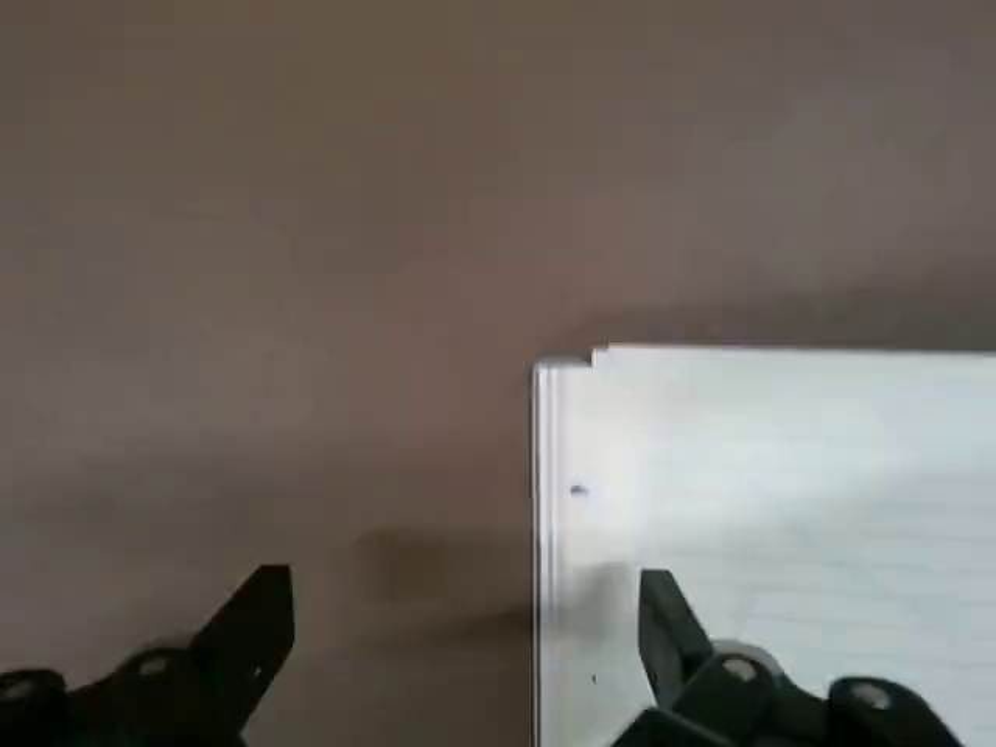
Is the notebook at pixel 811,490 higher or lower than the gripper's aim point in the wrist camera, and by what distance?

Shift 2.1 centimetres up to line up.

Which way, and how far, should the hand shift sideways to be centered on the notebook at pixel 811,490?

9.1 centimetres right.

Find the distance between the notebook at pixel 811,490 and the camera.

The camera is 16.1 centimetres from the notebook at pixel 811,490.

